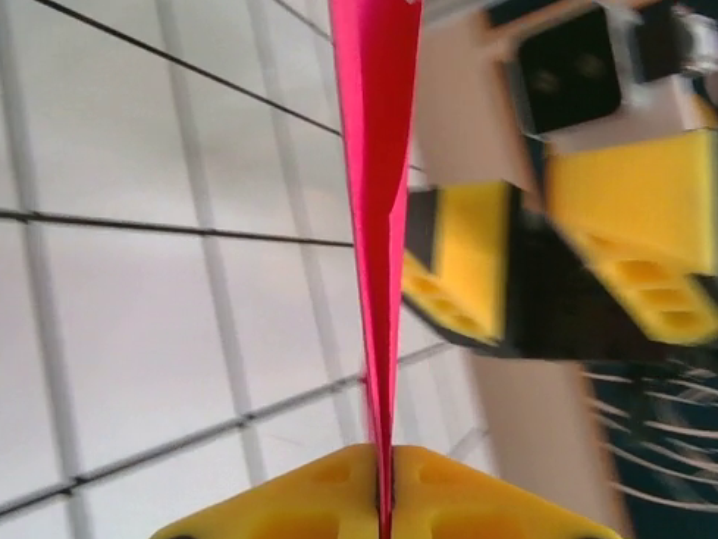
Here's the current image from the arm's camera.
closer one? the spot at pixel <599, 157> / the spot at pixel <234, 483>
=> The spot at pixel <599, 157>.
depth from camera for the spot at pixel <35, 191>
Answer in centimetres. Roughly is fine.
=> Approx. 23 cm.
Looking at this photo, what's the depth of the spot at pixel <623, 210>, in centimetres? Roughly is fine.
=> Approx. 13 cm.
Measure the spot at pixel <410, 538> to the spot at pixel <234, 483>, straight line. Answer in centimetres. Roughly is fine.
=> Approx. 24 cm.
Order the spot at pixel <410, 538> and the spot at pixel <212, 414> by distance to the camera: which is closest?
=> The spot at pixel <410, 538>.
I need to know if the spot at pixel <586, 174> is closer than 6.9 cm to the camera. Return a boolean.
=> False
